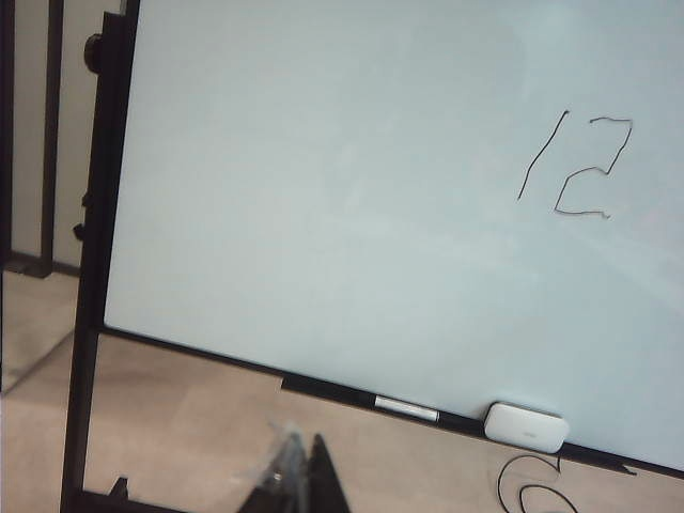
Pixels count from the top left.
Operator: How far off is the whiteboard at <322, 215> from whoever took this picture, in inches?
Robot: 27.3 inches
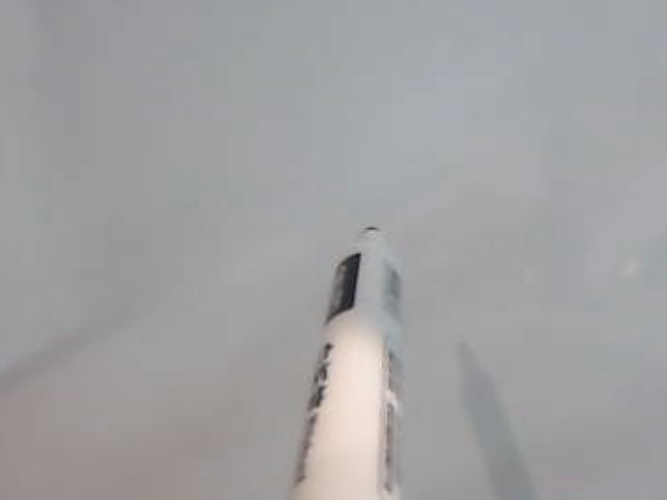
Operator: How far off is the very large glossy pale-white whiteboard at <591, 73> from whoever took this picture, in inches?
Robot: 10.3 inches
